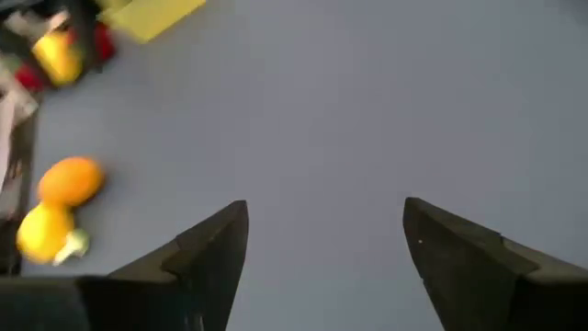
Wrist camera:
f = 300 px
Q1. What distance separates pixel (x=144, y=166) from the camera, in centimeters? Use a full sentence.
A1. Pixel (x=144, y=166) appears at a camera distance of 39.3 cm.

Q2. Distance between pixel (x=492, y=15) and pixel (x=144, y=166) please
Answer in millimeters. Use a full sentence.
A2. Measured point to point, pixel (x=492, y=15) and pixel (x=144, y=166) are 435 mm apart.

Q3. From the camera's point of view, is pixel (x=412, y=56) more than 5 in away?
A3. Yes

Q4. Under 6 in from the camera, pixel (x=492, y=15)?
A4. No

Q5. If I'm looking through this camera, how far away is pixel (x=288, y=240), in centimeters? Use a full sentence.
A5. Pixel (x=288, y=240) has a depth from the camera of 28.4 cm.

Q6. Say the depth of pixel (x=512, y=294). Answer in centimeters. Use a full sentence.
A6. Looking through the camera, pixel (x=512, y=294) is about 5.8 cm away.

